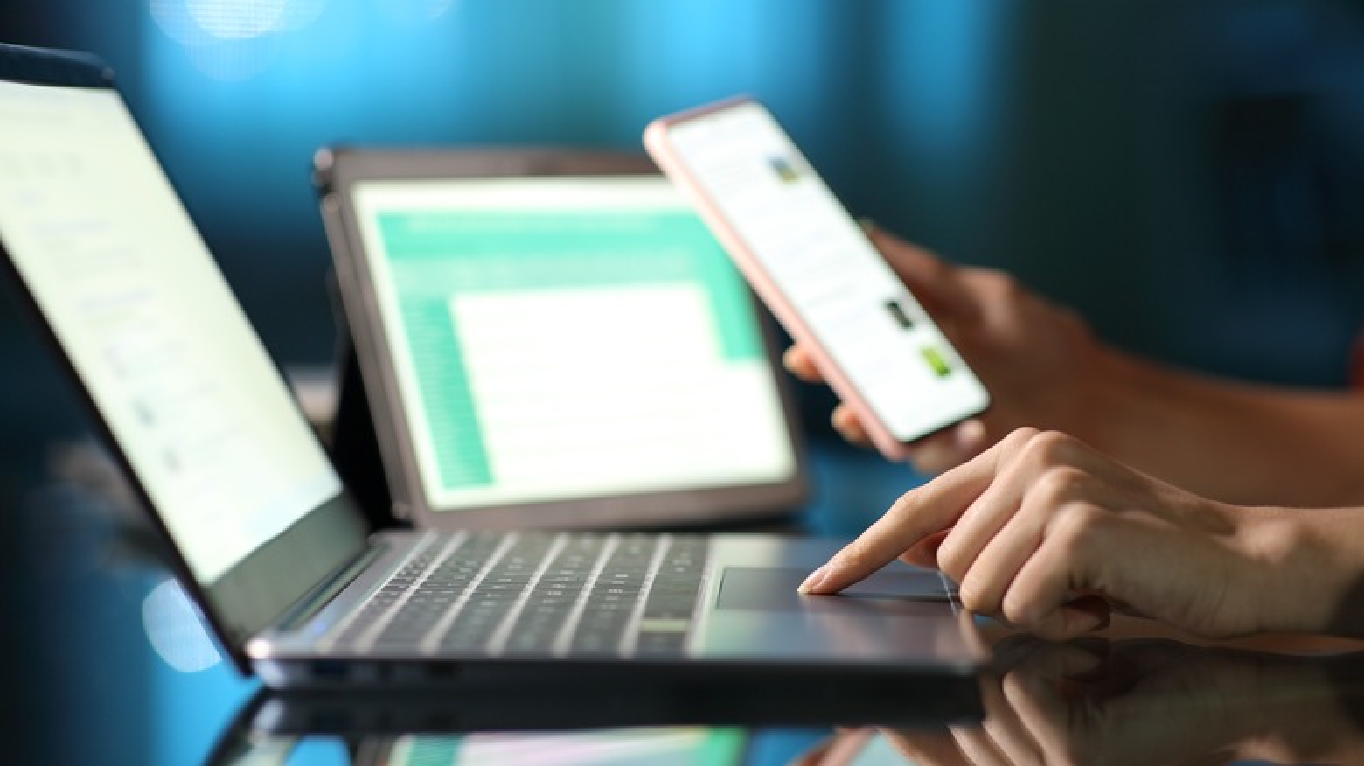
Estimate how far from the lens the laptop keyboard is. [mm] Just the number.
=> 711
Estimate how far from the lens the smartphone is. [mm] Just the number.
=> 921
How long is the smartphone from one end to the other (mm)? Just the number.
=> 151
